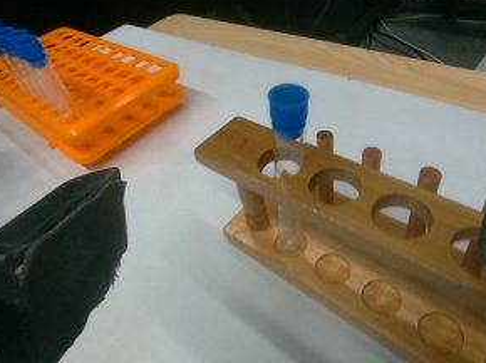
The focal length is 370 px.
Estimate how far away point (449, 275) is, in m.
0.121
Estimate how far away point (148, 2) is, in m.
1.333
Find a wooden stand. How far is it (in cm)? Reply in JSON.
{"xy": [396, 293], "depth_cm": 19.0}
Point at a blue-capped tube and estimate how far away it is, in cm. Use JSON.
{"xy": [287, 96], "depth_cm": 14.3}
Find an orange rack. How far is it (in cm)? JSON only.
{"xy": [124, 91], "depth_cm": 32.8}
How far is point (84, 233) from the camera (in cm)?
6.9
